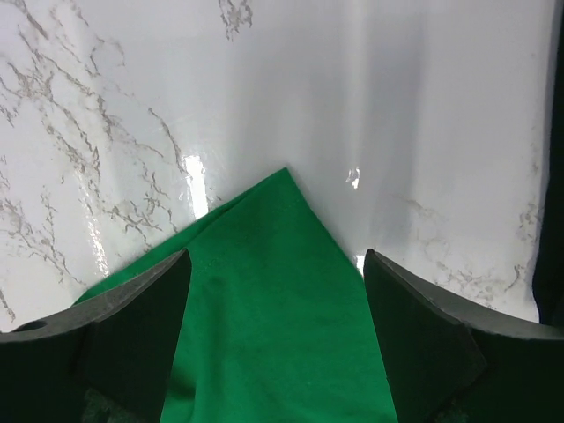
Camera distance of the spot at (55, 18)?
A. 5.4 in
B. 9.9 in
A
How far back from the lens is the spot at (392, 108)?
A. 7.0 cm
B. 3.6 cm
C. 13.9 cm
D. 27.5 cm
C
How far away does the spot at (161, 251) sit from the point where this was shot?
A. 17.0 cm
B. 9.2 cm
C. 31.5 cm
A
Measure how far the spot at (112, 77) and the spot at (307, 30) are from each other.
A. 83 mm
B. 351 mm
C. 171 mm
A
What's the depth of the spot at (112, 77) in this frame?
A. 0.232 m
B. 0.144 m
B
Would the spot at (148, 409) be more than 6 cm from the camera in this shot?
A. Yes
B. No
A
